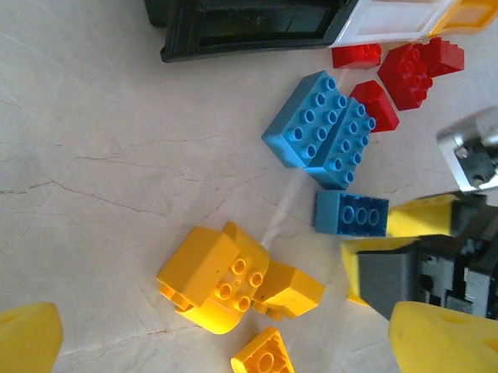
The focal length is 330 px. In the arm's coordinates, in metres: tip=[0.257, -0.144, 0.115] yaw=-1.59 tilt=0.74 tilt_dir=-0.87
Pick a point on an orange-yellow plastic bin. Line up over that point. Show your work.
Orange-yellow plastic bin: at (473, 8)
Where the gripper would land: (117, 263)
Gap right in the image ≈ 0.303 m
Gap up in the image ≈ 0.204 m
Image right, in the arm's axes = (cos(yaw), sin(yaw)) = (cos(-1.59), sin(-1.59)) = (-0.019, -1.000)
Image up, in the arm's axes = (-sin(yaw), cos(yaw)) = (1.000, -0.019)
Move = gap right * image right + gap up * image up = 0.303 * (-0.019, -1.000) + 0.204 * (1.000, -0.019) = (0.198, -0.307) m
Goal = tip + move = (0.257, -0.144) + (0.198, -0.307) = (0.455, -0.451) m
Distance to move = sqrt(0.198^2 + (-0.307)^2) = 0.365 m
Already lined up (within 0.02 m)? 0.365 >= 0.02, so no
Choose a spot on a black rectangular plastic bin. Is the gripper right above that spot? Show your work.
Black rectangular plastic bin: at (244, 24)
Where the gripper would land: (117, 263)
Gap right in the image ≈ 0.050 m
Gap up in the image ≈ 0.120 m
Image right, in the arm's axes = (cos(yaw), sin(yaw)) = (cos(-1.59), sin(-1.59)) = (-0.019, -1.000)
Image up, in the arm's axes = (-sin(yaw), cos(yaw)) = (1.000, -0.019)
Move = gap right * image right + gap up * image up = 0.050 * (-0.019, -1.000) + 0.120 * (1.000, -0.019) = (0.119, -0.052) m
Goal = tip + move = (0.257, -0.144) + (0.119, -0.052) = (0.376, -0.196) m
Distance to move = sqrt(0.119^2 + (-0.052)^2) = 0.130 m
Lined up (within 0.02 m)? 0.130 >= 0.02, so no
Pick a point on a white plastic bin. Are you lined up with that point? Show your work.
White plastic bin: at (396, 13)
Where the gripper would land: (117, 263)
Gap right in the image ≈ 0.179 m
Gap up in the image ≈ 0.162 m
Image right, in the arm's axes = (cos(yaw), sin(yaw)) = (cos(-1.59), sin(-1.59)) = (-0.019, -1.000)
Image up, in the arm's axes = (-sin(yaw), cos(yaw)) = (1.000, -0.019)
Move = gap right * image right + gap up * image up = 0.179 * (-0.019, -1.000) + 0.162 * (1.000, -0.019) = (0.159, -0.182) m
Goal = tip + move = (0.257, -0.144) + (0.159, -0.182) = (0.416, -0.326) m
Distance to move = sqrt(0.159^2 + (-0.182)^2) = 0.242 m
Lined up (within 0.02 m)? 0.242 >= 0.02, so no
